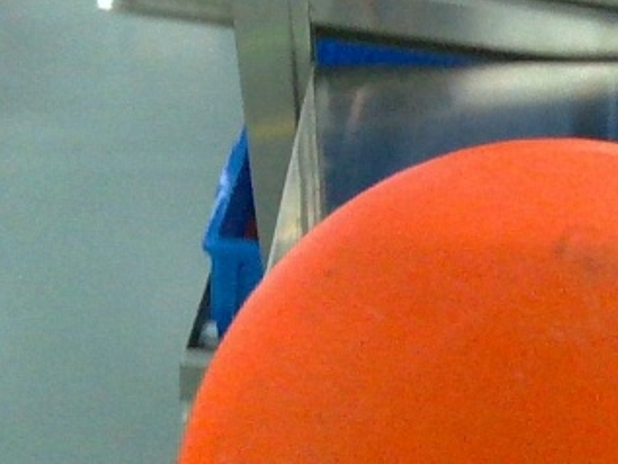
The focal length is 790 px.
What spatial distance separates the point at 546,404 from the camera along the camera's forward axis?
6.6 centimetres

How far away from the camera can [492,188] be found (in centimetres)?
8.2

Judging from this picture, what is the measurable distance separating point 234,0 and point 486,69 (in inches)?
8.80

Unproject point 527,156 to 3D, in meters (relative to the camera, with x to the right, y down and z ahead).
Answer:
(0.024, -0.008, 0.086)

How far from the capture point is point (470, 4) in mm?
664

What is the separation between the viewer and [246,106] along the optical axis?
71.6 centimetres

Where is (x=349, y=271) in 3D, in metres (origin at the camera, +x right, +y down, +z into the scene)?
(0.004, 0.004, 0.078)

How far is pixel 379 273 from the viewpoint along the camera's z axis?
3.02 inches

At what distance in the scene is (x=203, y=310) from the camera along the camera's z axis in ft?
3.64

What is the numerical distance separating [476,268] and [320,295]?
0.01 meters

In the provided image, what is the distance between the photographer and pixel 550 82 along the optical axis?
645 mm

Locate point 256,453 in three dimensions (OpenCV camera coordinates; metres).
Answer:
(-0.004, 0.019, 0.070)

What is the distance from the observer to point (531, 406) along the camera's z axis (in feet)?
0.22

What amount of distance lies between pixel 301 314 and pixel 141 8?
0.71m

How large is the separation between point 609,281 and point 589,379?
10 mm

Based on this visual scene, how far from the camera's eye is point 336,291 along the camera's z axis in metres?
0.08
